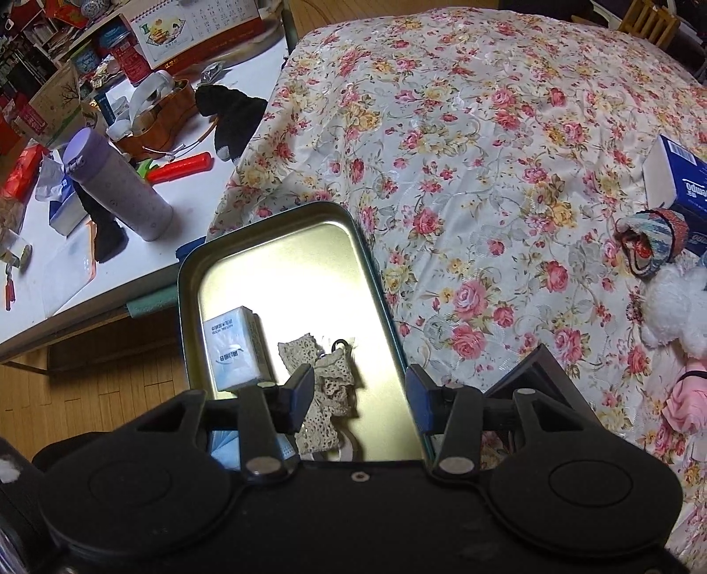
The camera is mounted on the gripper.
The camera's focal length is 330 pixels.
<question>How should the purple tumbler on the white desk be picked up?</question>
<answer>Grip it firmly around the middle of its body and keep it upright in case there is liquid inside.</answer>
<question>Please determine how far apart the tissue pack at (233,348) and the point at (606,243) are. (Unit: mm) Digits only.</question>
<answer>349</answer>
<question>What's the range from the camera to the tissue pack at (233,348) in mm? Digits only.</question>
<answer>287</answer>
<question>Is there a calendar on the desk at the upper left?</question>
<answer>Yes, there is.</answer>
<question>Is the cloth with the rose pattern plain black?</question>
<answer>No, it is pale with flowers.</answer>
<question>Determine whether the point at (283,247) is positioned at a distance of less than 700 millimetres from the camera.</question>
<answer>yes</answer>
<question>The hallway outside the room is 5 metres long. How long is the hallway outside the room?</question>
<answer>The hallway is 5 metres long.</answer>
